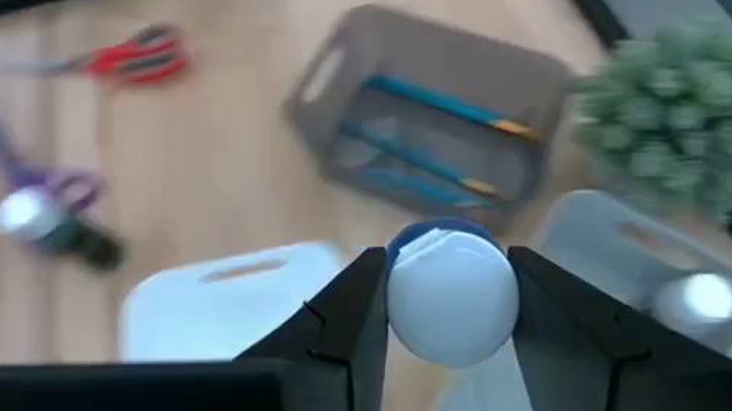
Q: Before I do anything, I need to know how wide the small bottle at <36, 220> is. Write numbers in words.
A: Thirty-four millimetres
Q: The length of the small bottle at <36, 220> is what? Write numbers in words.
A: Ninety-nine millimetres
